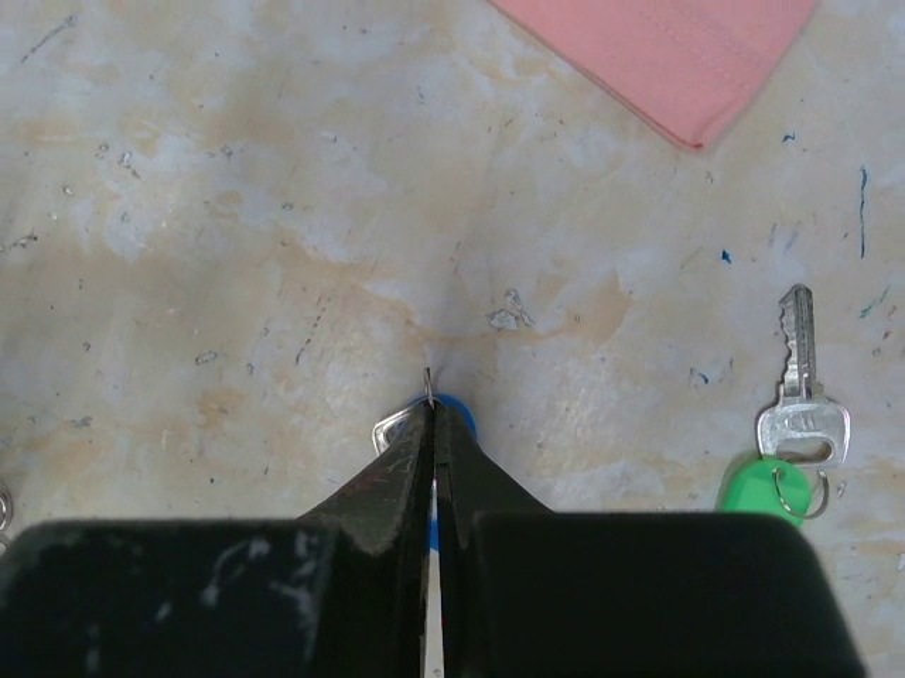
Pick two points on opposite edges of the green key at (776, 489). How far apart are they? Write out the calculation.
Actual size ≈ 2.2 cm
Opposite edges: (731, 480), (810, 496)
Size in the image = √((810 - 731)² + (496 - 480)²) = 81 px
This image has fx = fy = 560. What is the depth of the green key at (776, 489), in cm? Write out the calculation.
Distance from the camera = focal length · actual size / size in the image = 560 · 2.2 / 81 = 15.2 cm
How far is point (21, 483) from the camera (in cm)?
16.3
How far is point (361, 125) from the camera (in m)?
0.150
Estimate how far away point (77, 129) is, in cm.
15.1
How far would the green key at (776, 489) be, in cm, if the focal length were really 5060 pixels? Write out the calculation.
Distance from the camera = focal length · actual size / size in the image = 5060 · 2.2 / 81 = 137.4 cm
